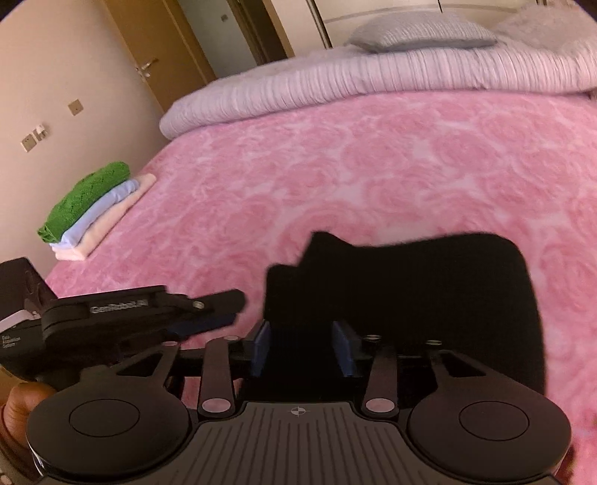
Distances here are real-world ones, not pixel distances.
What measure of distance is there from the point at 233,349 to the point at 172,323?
8.6 centimetres

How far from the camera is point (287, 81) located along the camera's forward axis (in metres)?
0.637

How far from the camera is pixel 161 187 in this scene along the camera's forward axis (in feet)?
2.031

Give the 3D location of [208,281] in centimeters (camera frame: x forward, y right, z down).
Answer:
(31.1, -10.4, 2.8)

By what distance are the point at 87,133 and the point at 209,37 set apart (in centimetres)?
128.1

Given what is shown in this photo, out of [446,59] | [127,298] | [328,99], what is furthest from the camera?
[328,99]

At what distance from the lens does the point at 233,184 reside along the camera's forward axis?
48.4 centimetres

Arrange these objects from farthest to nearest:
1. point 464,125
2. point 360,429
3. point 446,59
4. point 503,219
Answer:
point 446,59, point 464,125, point 503,219, point 360,429

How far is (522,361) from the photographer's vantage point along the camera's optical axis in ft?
0.430

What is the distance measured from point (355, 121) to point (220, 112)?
0.483 m

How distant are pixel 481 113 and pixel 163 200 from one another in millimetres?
684

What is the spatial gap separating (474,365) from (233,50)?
8.029ft

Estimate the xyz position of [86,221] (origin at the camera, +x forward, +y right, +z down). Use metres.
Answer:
(0.509, -0.492, -0.084)

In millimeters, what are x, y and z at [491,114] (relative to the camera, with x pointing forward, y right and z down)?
(394, 377, -280)

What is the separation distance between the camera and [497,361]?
139 millimetres

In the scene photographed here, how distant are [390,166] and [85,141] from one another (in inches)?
69.54

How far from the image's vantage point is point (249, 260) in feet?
1.029

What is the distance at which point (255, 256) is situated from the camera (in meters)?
0.315

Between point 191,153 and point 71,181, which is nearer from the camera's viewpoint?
point 191,153

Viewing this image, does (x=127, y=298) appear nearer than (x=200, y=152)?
Yes

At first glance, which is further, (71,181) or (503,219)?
(71,181)

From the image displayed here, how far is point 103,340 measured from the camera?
0.127 metres

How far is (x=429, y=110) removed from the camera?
461 mm
